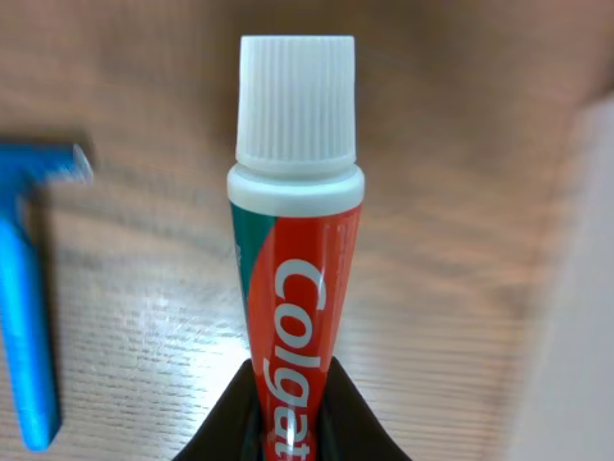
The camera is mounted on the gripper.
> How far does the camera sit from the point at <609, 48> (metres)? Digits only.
0.145
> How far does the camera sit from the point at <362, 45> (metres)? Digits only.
0.137
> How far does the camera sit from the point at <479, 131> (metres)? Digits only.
0.148
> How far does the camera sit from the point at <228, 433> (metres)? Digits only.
0.060
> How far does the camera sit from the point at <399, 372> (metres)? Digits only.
0.167
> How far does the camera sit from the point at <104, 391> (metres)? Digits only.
0.157
